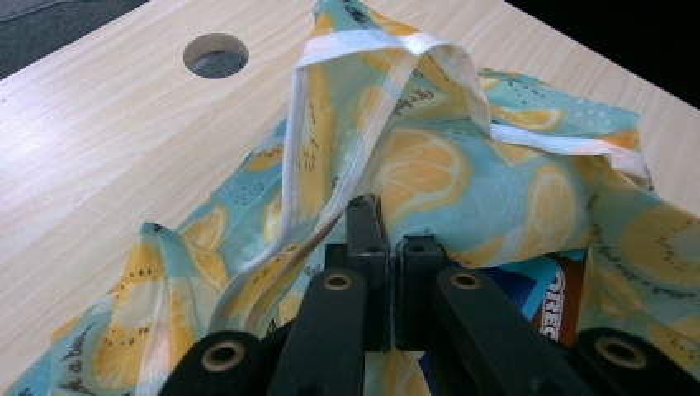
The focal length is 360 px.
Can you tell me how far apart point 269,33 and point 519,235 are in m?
0.275

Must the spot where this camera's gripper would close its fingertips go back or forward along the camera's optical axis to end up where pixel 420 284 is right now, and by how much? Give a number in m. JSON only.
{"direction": "back", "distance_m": 0.033}

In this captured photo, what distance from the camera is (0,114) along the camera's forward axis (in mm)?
242

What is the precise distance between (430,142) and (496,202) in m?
0.030

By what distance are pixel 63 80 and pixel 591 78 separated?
43.1cm

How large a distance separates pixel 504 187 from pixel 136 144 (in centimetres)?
24.0

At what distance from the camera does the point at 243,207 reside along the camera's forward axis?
7.87 inches

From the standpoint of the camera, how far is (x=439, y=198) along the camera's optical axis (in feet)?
0.321

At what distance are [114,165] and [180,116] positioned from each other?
55 millimetres

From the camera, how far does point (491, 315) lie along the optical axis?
0.061m

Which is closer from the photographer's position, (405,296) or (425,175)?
(405,296)

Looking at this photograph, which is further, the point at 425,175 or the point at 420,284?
the point at 425,175

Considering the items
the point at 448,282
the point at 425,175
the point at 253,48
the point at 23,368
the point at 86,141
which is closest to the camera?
the point at 448,282

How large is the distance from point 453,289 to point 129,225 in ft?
0.711

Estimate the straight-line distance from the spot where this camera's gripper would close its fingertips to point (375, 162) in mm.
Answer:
21

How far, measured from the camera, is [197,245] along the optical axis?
19.0 cm

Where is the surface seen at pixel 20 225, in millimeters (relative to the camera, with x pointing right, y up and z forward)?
(-197, -16, 213)

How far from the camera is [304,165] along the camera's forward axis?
0.366 feet

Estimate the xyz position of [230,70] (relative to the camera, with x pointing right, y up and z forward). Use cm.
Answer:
(-9.7, 10.4, 29.0)

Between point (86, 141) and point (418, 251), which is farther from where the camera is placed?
point (86, 141)

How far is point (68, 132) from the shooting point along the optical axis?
9.53 inches

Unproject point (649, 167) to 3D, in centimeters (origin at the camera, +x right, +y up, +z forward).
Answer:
(23.6, 2.4, 28.1)

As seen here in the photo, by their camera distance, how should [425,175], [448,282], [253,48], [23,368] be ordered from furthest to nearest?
[253,48] → [23,368] → [425,175] → [448,282]

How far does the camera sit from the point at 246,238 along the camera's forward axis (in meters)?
0.189

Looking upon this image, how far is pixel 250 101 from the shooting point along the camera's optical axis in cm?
27.0

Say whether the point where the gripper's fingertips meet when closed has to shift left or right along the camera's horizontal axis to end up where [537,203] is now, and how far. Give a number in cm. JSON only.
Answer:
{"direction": "right", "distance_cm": 4.5}

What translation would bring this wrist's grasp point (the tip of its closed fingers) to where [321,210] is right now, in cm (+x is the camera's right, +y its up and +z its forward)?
(-1.9, 0.3, 0.7)
